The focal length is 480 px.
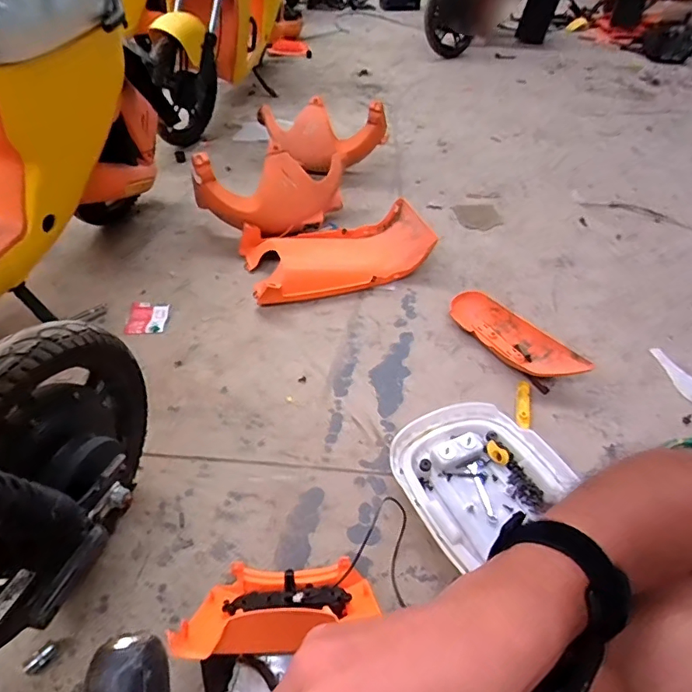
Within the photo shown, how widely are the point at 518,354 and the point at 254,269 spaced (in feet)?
2.265

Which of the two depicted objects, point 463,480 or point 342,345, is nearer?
point 463,480

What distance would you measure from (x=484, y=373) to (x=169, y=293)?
769 mm

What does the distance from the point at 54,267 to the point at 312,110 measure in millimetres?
932

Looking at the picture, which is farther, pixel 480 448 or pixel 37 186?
pixel 37 186

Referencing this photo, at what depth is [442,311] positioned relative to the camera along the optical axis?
118.7cm

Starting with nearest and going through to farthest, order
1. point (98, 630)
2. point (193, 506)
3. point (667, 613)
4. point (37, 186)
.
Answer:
point (667, 613)
point (98, 630)
point (193, 506)
point (37, 186)

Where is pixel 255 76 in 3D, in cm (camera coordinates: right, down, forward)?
(-43.4, -129.2, 231.5)

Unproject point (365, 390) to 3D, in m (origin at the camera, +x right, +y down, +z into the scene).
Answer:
(0.041, 0.092, 0.994)

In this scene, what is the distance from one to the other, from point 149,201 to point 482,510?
1390 millimetres

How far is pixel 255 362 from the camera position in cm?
103.4

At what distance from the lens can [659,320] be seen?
3.958 ft

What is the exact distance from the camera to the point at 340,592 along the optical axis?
65.7 centimetres

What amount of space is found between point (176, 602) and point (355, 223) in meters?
1.187

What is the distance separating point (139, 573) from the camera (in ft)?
2.346

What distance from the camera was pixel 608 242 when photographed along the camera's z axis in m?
1.534

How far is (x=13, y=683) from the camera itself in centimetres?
61.1

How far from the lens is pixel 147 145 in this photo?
129.3 centimetres

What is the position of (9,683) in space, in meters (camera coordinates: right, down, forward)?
(-0.425, 0.426, 0.611)

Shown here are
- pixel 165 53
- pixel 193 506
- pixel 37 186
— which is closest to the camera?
pixel 193 506

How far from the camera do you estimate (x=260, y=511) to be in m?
0.789

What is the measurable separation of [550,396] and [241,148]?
4.889ft

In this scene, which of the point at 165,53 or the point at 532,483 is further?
the point at 165,53
